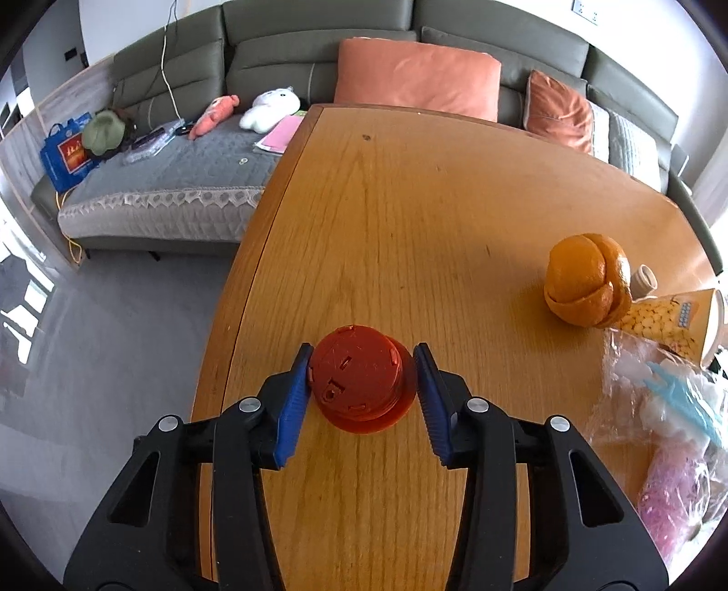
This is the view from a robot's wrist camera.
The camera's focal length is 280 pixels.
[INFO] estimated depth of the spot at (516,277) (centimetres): 16.8
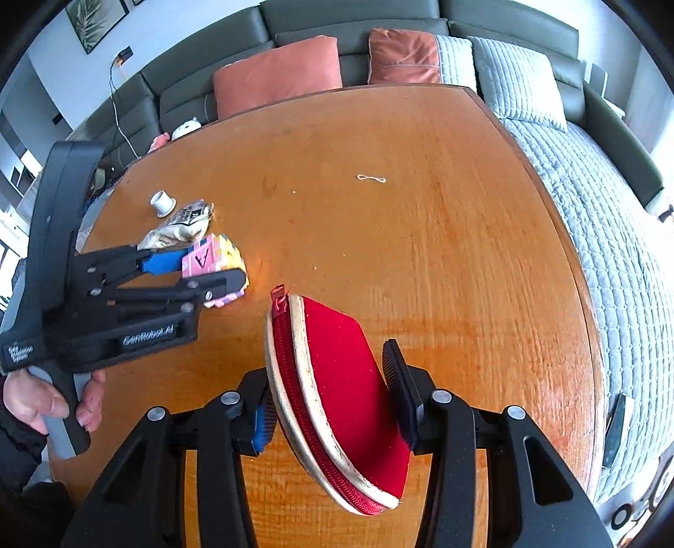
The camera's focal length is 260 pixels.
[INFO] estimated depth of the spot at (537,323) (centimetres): 14.5
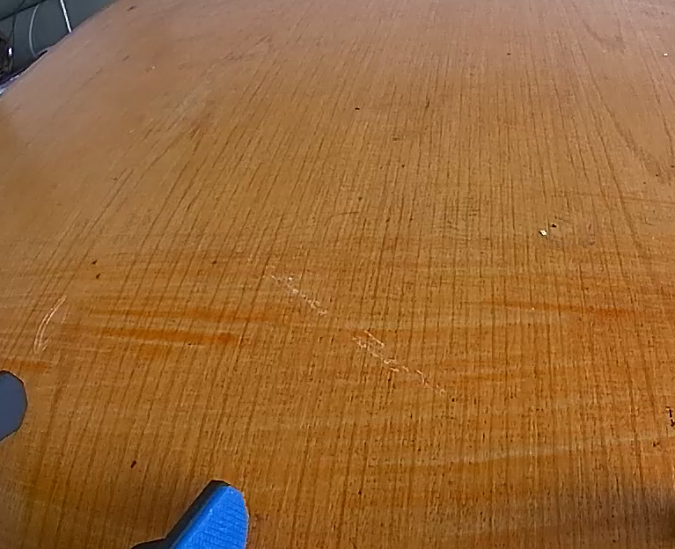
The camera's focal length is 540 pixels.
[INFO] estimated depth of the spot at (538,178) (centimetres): 16.9
